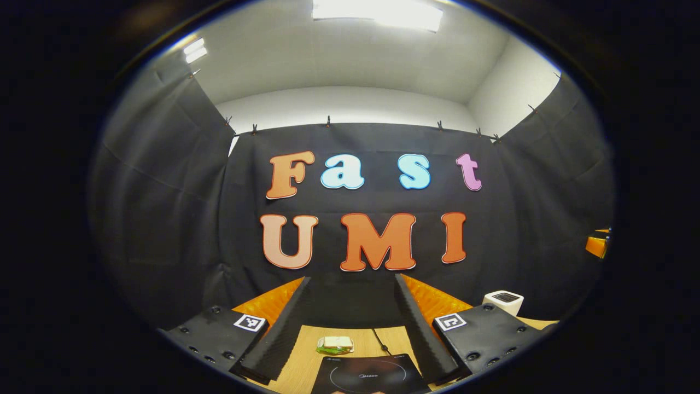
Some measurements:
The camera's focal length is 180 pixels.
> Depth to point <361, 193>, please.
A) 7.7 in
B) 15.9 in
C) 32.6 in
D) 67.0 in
C
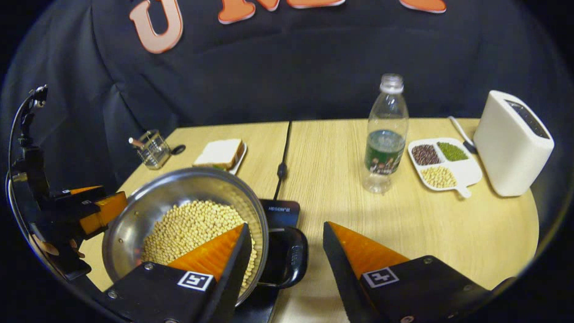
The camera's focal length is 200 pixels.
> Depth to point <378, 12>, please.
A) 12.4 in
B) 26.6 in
A
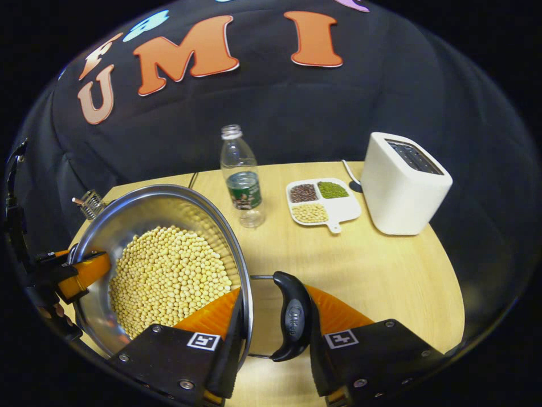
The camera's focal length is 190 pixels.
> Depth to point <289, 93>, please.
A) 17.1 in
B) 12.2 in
A
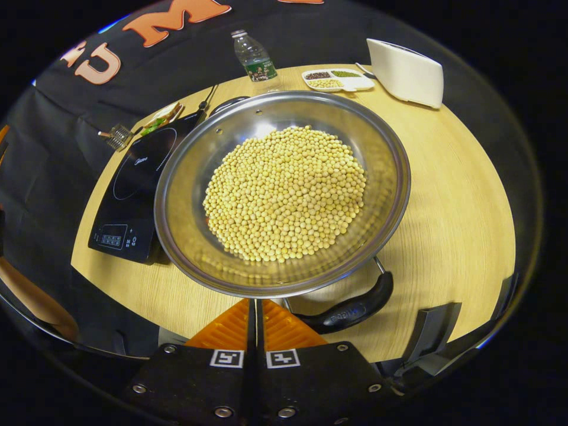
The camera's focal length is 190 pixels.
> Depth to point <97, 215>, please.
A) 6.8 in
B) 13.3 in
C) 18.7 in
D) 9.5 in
D
